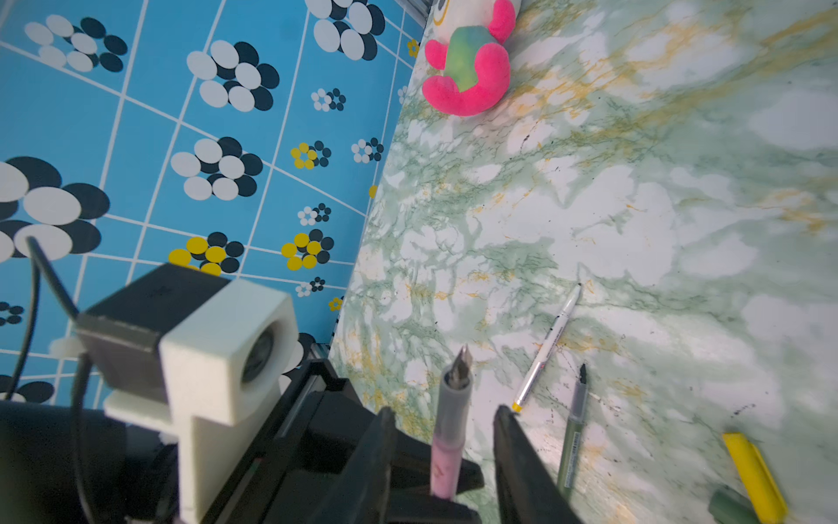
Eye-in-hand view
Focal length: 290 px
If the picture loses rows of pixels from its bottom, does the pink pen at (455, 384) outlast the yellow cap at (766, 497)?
yes
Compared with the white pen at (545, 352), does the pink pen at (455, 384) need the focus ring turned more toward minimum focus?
yes
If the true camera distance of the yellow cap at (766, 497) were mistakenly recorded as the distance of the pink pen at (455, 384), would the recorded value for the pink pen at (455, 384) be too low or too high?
too high
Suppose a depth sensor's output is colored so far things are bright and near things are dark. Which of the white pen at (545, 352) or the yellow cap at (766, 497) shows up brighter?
the white pen
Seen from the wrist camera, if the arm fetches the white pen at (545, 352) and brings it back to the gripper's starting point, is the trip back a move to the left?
yes
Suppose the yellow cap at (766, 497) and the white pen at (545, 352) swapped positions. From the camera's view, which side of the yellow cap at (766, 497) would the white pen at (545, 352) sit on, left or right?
right
